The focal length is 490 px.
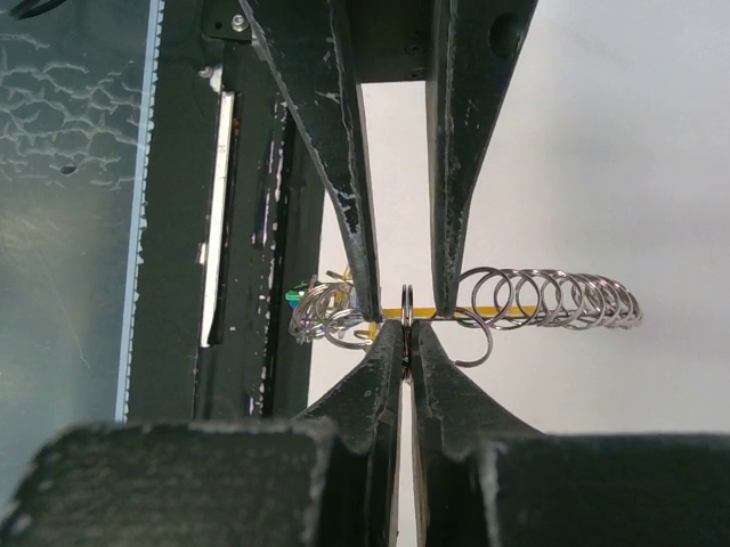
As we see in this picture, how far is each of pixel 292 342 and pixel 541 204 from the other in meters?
0.27

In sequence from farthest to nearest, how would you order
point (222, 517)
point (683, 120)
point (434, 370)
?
point (683, 120)
point (434, 370)
point (222, 517)

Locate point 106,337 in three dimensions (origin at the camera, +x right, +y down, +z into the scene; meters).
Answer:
(-0.228, 0.057, 0.460)

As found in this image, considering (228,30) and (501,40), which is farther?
(228,30)

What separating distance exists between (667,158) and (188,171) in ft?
1.47

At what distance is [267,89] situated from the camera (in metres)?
0.46

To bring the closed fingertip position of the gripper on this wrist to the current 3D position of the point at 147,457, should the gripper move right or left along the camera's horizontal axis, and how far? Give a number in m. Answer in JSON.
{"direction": "left", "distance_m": 0.027}

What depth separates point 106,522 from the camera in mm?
32

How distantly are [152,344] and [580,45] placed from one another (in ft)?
1.59

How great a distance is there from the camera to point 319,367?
45.5 centimetres

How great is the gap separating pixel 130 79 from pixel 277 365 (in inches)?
11.38

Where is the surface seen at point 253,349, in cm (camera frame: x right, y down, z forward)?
(-9.9, 6.9, 45.5)

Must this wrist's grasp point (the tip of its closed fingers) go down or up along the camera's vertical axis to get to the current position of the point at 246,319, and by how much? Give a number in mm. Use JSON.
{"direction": "down", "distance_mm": 25}

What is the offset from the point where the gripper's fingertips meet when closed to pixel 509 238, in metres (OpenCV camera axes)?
(0.123, -0.050, 0.300)

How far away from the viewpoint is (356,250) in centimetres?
13.3

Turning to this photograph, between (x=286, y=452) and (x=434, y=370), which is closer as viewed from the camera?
(x=286, y=452)

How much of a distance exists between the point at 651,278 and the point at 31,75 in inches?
23.48

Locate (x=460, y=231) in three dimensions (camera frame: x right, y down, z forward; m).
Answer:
(0.026, -0.011, 0.129)

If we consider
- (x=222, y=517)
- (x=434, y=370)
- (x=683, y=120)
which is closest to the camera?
(x=222, y=517)

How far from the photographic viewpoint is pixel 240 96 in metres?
0.46

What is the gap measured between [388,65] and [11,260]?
17.56 inches

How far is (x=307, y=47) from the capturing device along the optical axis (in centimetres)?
10.5

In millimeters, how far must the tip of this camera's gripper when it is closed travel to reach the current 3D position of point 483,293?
316

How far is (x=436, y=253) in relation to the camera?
135 mm

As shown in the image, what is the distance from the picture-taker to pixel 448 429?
0.234 ft

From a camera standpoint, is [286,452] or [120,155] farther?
[120,155]

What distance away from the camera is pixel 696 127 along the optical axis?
1.451ft
